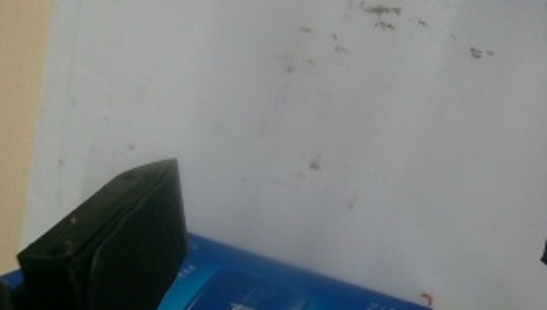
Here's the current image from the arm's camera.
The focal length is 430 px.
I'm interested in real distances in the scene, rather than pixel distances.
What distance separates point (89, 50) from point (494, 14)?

31.9 cm

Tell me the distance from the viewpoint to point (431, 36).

30.0 cm

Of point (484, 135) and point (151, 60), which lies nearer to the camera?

Point (484, 135)

